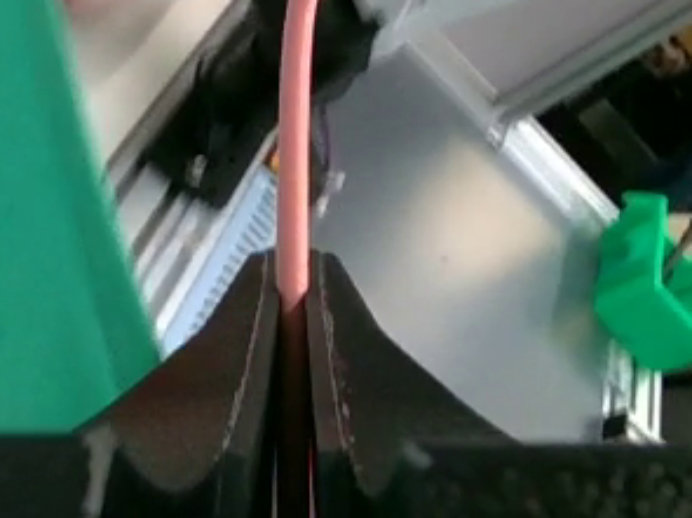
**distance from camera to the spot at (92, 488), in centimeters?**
4 cm

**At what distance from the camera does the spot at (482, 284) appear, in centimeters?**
85 cm

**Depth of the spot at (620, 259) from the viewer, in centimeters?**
97 cm

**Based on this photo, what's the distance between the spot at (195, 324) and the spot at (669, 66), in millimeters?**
1556 mm

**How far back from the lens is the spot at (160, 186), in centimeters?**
62 cm

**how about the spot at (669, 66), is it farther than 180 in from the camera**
No

